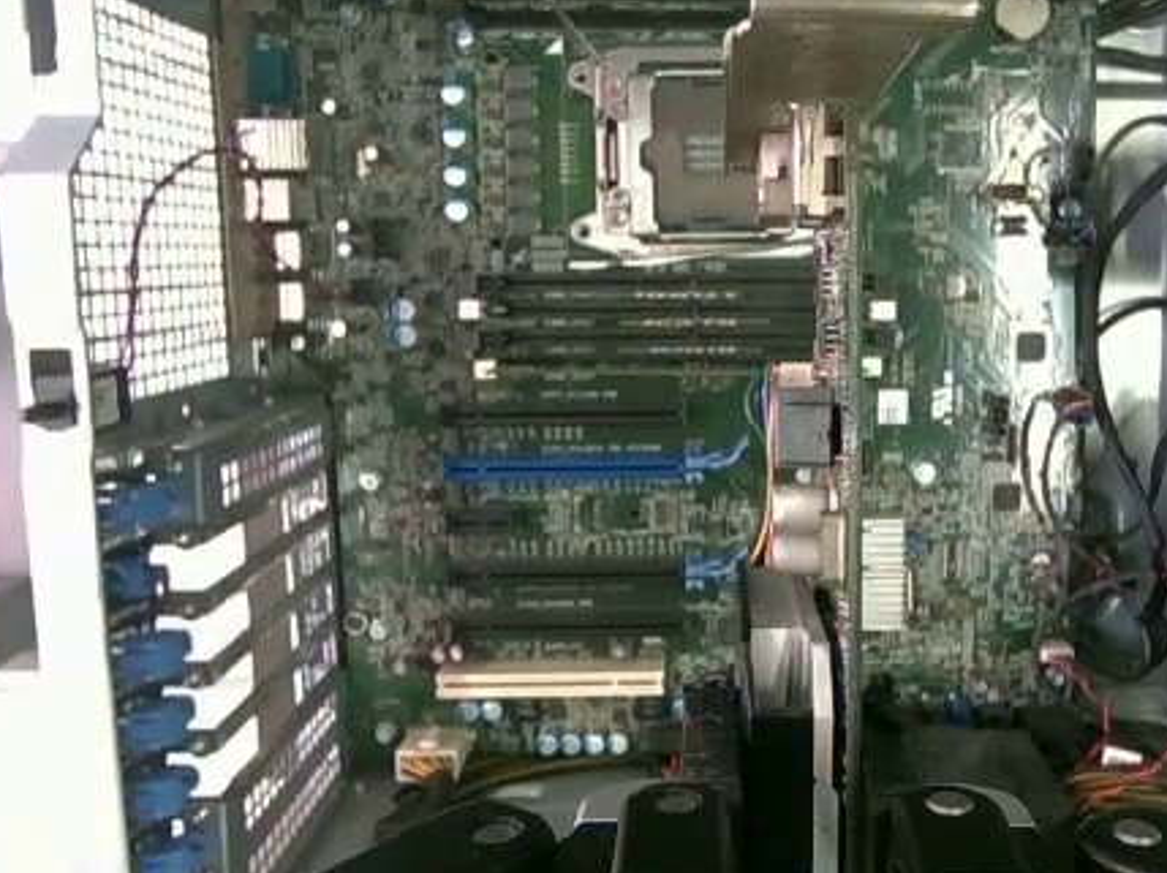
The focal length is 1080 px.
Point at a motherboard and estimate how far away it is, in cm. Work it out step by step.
Pixel: (550, 314)
Edge pixels: (278, 335), (1066, 303)
Span in the image = √((1066 - 278)² + (335 - 303)²) = 789 px
Physical span ≈ 29.1 cm
Depth = focal length × physical span / span in the image = 1080 × 29.1 / 789 = 39.8 cm
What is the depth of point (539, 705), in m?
0.416
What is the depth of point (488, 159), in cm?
39.0
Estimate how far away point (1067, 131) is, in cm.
39.8
